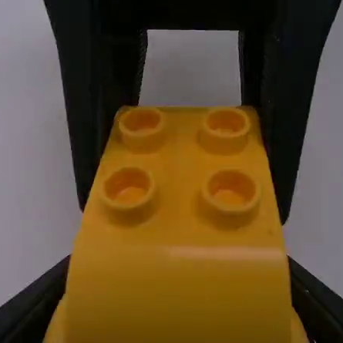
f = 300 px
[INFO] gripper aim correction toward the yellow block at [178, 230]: right: 0 mm; up: 40 mm
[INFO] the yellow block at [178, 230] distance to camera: 50 mm
